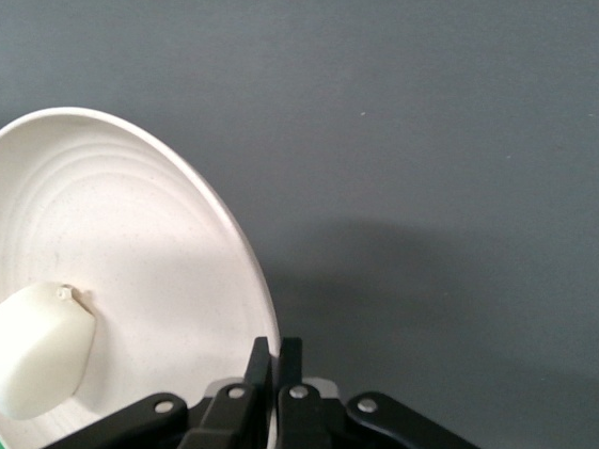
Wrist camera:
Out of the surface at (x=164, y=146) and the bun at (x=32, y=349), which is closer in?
the surface at (x=164, y=146)
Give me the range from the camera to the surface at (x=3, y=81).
44.3 centimeters
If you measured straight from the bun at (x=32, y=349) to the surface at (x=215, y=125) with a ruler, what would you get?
24.0 centimeters
